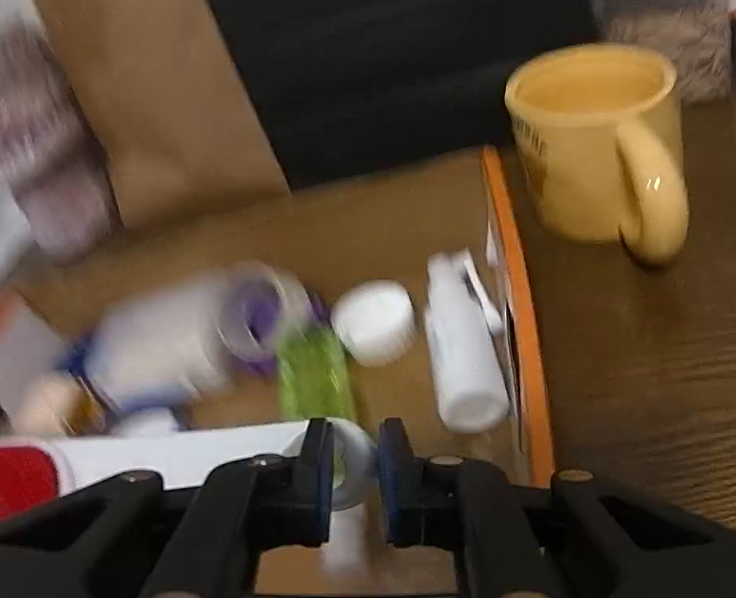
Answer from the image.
### Say how far the spot at pixel (696, 139) is from the spot at pixel (50, 109). (in cm) Leave out the unit.
55.2

### Please determine how far apart the spot at pixel (228, 25) and the spot at pixel (434, 528) are. (in cm) Leave out the unit.
39.5

### The spot at pixel (696, 139) is how far from the camera? (in cm) Leave out the unit.
34.2

### Checking: how far is the spot at pixel (228, 25) from my camera right now? (in cm) Leave out the unit.
39.0

### For the log: distance between the spot at pixel (149, 98) and the spot at pixel (226, 159)? (in cm) Leave out the unit.
9.3

### What is the distance between the camera and the spot at pixel (149, 98)? (in cm) Leave out the unit.
48.0

### what depth is the spot at pixel (50, 109) at
(in cm) Leave out the unit.
49.8

### Of the spot at pixel (30, 275) and the spot at pixel (434, 528), which is a longer way from the camera?
spot at pixel (30, 275)

